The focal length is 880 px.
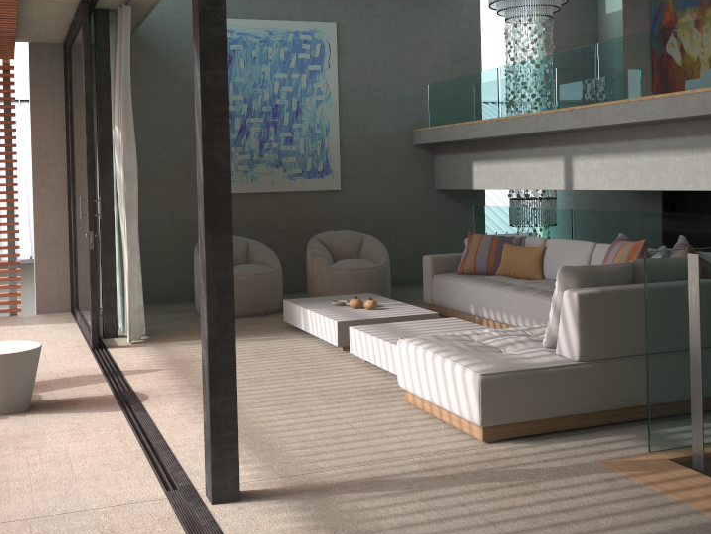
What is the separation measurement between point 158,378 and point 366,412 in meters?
1.77

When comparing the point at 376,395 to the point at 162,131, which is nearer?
the point at 376,395

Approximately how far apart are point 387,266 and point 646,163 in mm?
3014

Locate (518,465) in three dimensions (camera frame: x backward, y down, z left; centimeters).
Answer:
(-428, 93, -76)

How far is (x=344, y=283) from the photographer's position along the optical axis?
9.23 metres

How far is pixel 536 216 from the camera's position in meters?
10.1

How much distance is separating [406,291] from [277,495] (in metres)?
6.84

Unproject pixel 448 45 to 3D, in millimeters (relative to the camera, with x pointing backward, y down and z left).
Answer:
(-11151, -2843, -1197)

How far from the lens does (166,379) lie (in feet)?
20.4

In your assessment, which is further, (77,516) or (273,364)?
(273,364)

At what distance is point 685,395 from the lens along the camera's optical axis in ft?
14.8

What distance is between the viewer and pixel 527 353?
16.2 ft

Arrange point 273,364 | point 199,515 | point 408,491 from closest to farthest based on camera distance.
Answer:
point 199,515, point 408,491, point 273,364

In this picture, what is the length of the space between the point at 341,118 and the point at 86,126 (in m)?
4.12

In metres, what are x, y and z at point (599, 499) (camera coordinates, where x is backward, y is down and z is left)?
(-3.84, 0.97, -1.02)

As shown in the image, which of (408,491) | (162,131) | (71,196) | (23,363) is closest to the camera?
(408,491)

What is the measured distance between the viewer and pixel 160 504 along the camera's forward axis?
390 centimetres

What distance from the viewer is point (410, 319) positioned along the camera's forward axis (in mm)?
7251

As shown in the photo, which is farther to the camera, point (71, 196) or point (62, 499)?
point (71, 196)

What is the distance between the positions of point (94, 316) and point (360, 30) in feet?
17.1

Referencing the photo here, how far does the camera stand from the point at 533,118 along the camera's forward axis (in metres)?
8.58

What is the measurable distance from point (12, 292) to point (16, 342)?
4173mm

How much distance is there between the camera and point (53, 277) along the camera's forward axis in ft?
31.5
